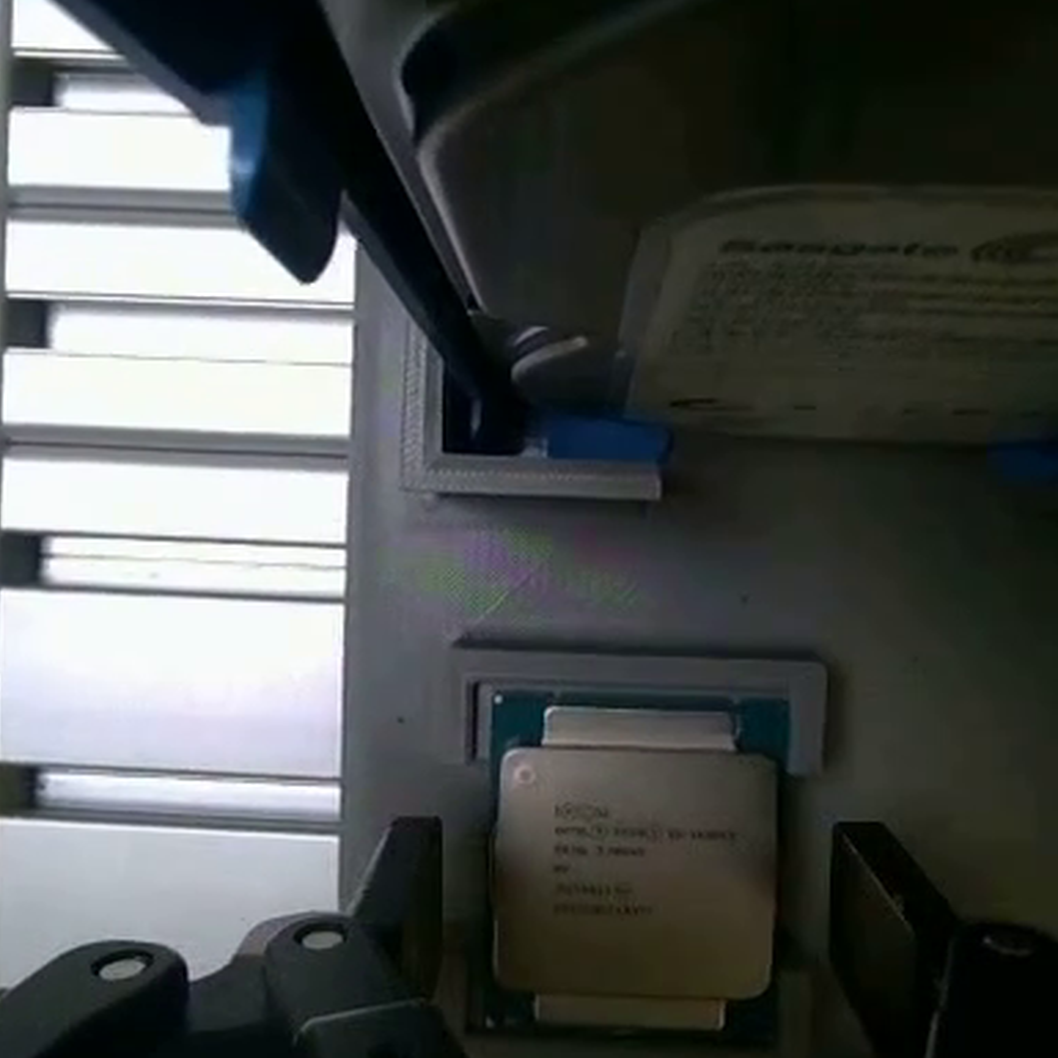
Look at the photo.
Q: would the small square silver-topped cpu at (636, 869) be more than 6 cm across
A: no
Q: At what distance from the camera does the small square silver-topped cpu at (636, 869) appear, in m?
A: 0.158 m
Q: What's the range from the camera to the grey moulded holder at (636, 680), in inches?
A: 6.3 in
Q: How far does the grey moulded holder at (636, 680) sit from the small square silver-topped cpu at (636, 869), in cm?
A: 2.7 cm
